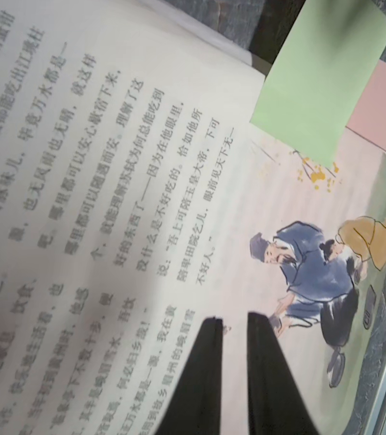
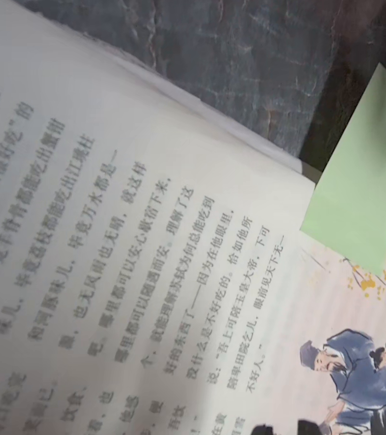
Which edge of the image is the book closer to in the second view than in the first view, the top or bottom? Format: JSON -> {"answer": "bottom"}
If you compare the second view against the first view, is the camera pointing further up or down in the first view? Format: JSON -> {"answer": "down"}
